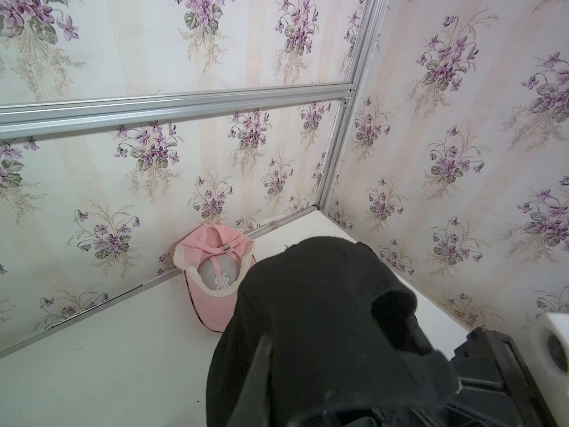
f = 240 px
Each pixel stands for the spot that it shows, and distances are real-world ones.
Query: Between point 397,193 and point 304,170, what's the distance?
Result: about 11.7 inches
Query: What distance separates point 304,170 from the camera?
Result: about 31.8 inches
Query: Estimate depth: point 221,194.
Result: about 25.1 inches
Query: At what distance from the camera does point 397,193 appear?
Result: about 28.7 inches
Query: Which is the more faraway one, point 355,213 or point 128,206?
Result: point 355,213
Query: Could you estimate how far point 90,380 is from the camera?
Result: about 16.4 inches
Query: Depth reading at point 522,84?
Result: about 18.7 inches
